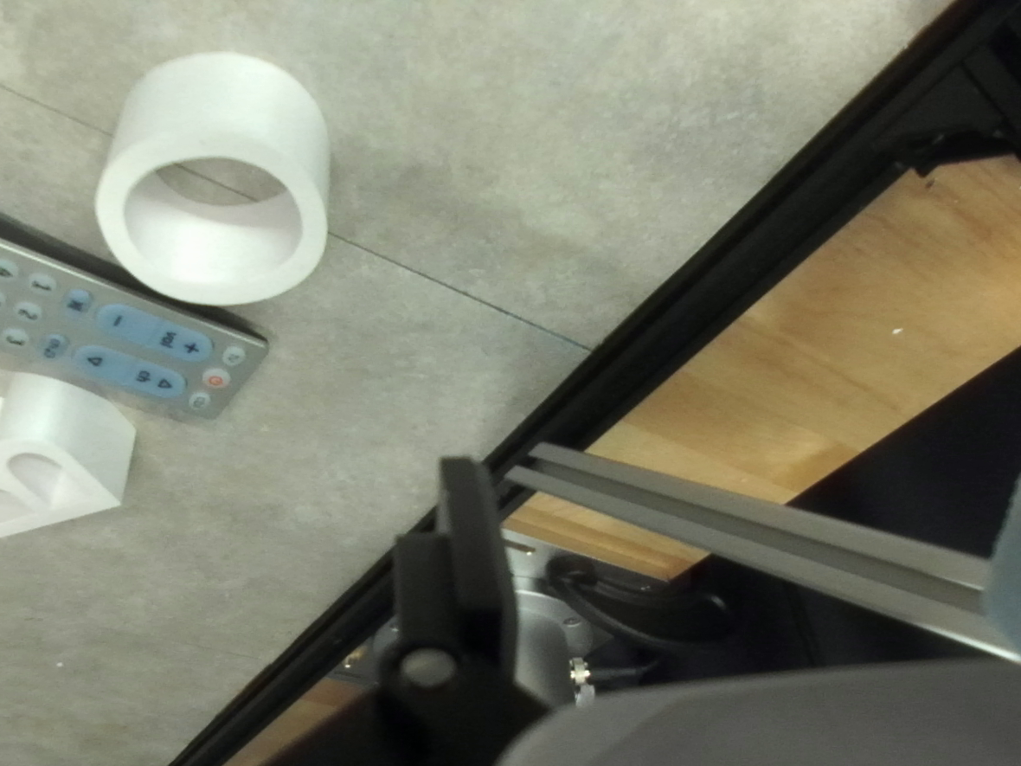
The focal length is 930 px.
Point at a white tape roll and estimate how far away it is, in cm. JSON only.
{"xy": [214, 106], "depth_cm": 25.3}
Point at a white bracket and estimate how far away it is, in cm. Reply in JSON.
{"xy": [41, 440], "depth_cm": 34.5}
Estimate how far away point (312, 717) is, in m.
0.626
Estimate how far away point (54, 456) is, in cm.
35.0
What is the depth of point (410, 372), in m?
0.378
